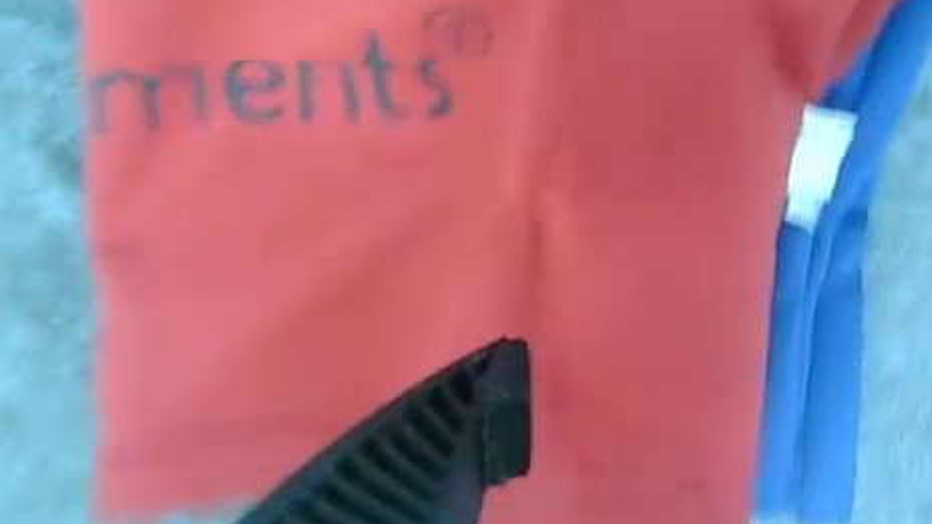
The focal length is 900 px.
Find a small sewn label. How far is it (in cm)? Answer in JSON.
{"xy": [826, 135], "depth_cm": 17.0}
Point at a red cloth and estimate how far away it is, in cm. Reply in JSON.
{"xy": [464, 25], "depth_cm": 16.5}
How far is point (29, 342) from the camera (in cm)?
21.0
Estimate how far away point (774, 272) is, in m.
0.176
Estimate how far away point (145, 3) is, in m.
0.166
